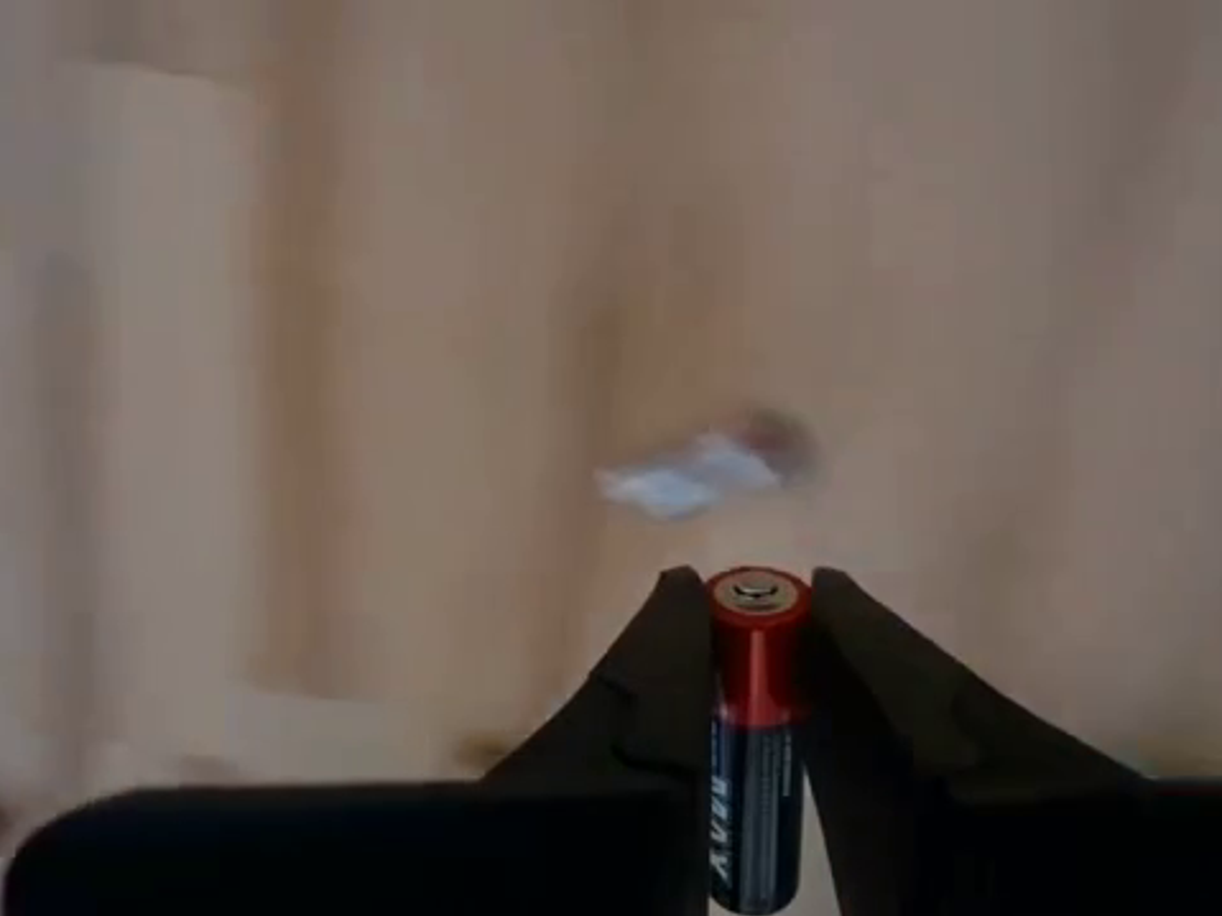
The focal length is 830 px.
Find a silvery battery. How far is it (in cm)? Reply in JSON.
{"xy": [746, 455], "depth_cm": 22.9}
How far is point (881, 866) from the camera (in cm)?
7.0
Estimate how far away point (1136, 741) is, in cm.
24.6
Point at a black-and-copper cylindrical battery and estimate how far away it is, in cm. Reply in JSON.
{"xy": [761, 598], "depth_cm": 9.4}
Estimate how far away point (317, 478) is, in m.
0.24
